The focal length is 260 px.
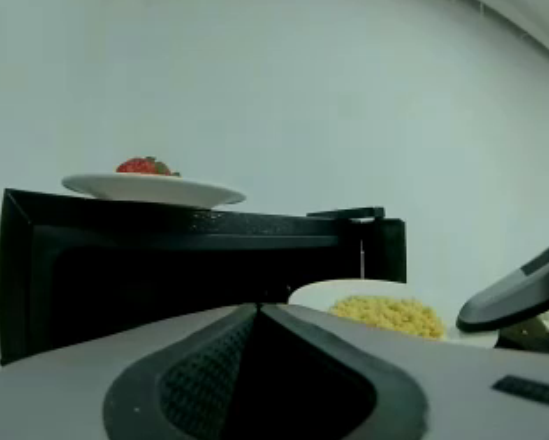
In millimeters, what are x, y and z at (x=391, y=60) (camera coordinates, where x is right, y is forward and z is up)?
(646, 1203, 828)

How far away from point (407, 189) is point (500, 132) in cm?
103.1

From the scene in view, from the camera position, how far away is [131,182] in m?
0.147

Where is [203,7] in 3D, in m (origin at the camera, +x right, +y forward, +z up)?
(-0.310, 0.921, 0.937)

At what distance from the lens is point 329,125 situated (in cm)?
110.7

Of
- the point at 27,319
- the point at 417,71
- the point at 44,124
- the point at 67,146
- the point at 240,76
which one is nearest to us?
the point at 27,319

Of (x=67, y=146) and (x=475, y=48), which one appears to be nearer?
(x=67, y=146)

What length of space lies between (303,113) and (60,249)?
42.36 inches

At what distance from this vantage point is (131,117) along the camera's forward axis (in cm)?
86.0

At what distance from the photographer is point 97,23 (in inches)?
28.96

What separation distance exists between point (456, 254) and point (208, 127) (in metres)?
1.445

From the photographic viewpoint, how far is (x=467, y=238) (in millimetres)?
1379

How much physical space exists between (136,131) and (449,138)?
159.1 centimetres

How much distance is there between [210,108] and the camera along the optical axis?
0.955 meters

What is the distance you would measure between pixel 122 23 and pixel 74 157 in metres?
0.594

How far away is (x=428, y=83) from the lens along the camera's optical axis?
127.9 centimetres

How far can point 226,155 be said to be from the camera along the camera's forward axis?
3.228ft

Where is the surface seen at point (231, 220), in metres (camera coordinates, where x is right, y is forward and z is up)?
(-0.038, 0.234, -0.001)

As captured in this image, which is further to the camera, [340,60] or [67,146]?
[340,60]

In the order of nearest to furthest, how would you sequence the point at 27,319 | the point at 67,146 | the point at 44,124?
1. the point at 27,319
2. the point at 44,124
3. the point at 67,146

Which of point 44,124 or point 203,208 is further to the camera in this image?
point 44,124

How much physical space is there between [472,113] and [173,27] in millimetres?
1774

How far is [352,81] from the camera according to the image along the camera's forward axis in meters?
1.136
